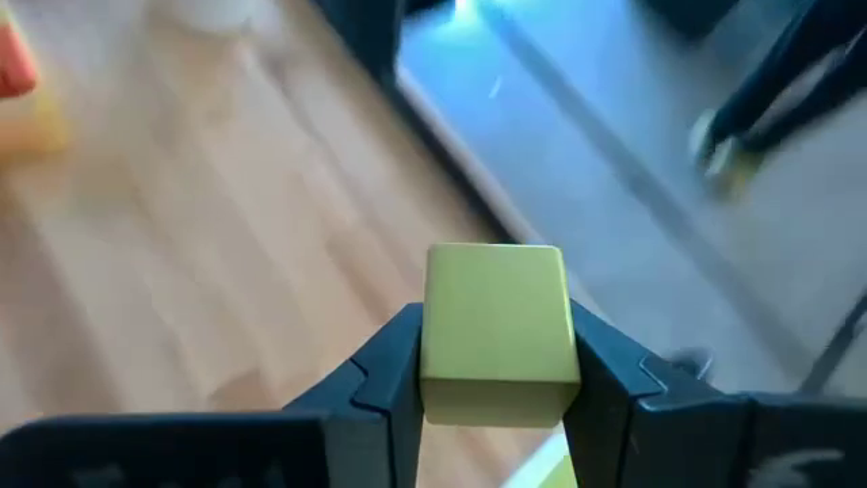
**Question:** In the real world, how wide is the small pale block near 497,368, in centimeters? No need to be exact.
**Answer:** Around 3 cm, I'd say.

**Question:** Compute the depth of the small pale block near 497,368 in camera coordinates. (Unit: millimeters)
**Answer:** Around 81 mm.

